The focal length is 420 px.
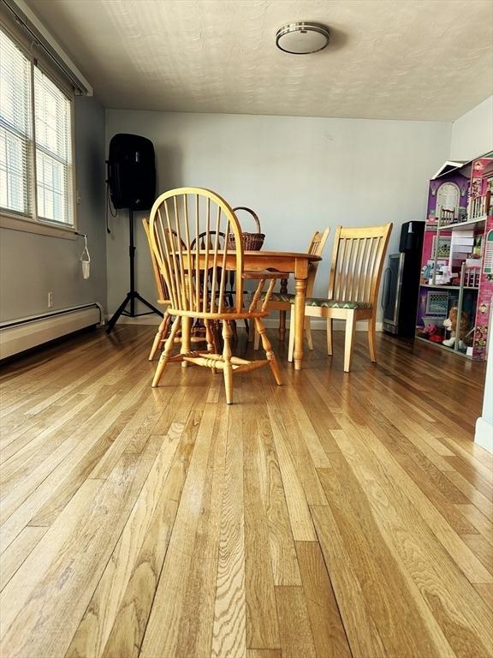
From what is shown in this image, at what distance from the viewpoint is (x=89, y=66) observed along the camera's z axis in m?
3.39

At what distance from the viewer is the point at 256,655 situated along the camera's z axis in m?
0.59

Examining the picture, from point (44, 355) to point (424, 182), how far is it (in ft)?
13.5

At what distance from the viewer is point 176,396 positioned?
6.18 ft

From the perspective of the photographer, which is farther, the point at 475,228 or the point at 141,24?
the point at 475,228

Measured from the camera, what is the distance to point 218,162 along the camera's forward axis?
448 cm

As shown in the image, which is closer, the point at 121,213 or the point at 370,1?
the point at 370,1

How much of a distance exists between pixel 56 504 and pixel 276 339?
280 cm

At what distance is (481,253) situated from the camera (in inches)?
126

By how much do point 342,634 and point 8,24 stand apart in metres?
3.29

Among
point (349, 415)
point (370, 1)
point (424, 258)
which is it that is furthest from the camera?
point (424, 258)

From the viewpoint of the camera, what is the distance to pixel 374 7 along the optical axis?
249 centimetres

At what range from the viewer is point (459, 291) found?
12.0 feet

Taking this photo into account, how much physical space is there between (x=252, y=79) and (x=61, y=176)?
1.79 meters

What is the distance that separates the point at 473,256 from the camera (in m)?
3.53

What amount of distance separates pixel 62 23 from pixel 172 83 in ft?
3.53

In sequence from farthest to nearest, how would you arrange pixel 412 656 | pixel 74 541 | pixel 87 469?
pixel 87 469 → pixel 74 541 → pixel 412 656

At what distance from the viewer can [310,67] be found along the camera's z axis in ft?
10.8

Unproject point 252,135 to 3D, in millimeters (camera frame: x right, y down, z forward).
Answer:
(59, -2047, 4445)

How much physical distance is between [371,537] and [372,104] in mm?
4187

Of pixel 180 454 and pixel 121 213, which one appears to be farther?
pixel 121 213

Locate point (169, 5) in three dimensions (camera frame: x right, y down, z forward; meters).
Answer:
(-0.47, -1.95, 2.54)

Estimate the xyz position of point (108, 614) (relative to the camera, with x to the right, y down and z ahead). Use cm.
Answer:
(-22, 45, 66)
